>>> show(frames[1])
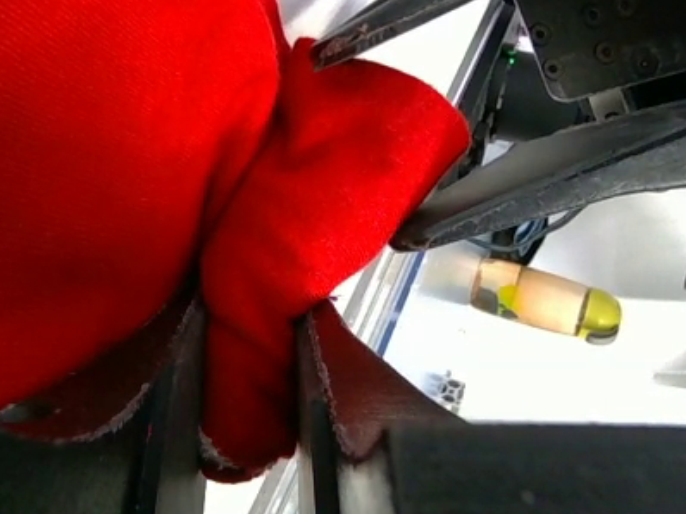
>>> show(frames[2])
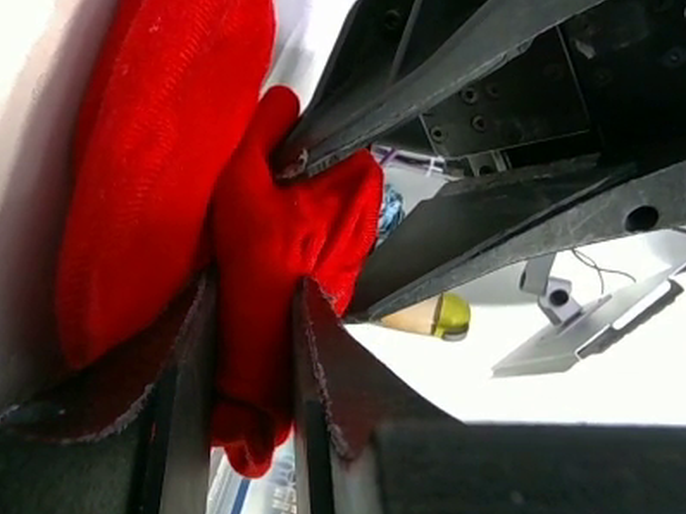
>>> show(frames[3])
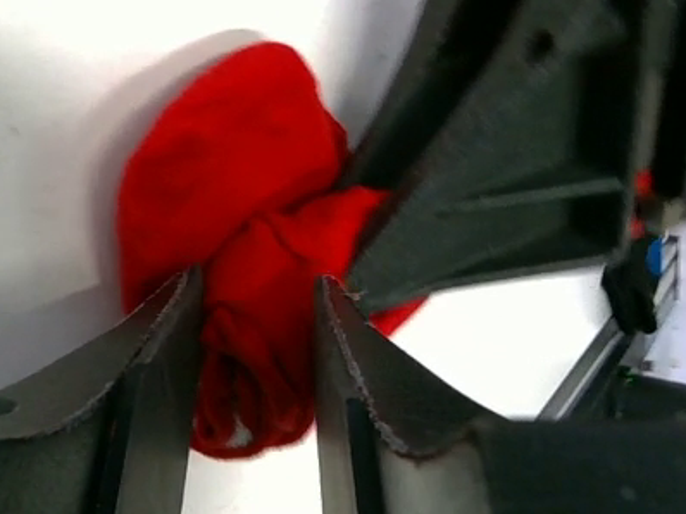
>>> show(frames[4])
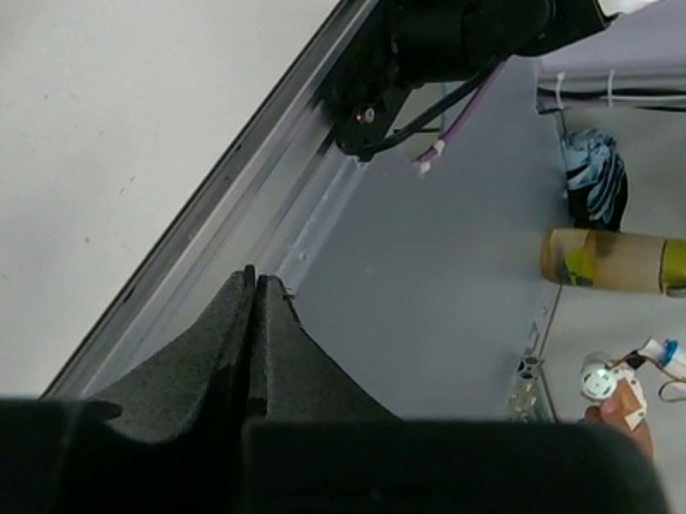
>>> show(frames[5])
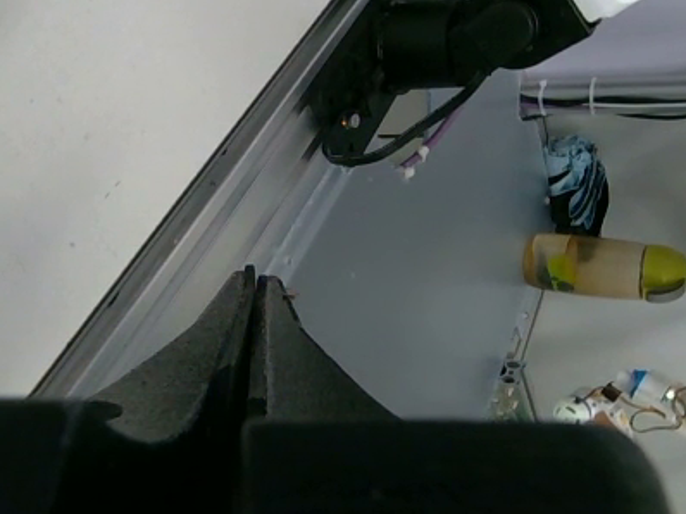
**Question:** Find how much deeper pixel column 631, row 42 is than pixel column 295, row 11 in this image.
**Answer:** roughly 31.8 centimeters

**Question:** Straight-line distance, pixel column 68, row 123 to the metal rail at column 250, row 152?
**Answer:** roughly 12.5 centimeters

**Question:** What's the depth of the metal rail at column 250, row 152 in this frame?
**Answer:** roughly 38.7 centimeters

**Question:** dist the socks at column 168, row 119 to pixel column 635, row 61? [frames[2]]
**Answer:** roughly 13.4 centimeters

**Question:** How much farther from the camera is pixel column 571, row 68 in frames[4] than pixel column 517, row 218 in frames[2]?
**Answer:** 61.7 centimeters

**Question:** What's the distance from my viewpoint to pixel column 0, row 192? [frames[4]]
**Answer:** roughly 25.5 centimeters

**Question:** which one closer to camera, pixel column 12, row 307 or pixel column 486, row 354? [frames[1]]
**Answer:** pixel column 12, row 307

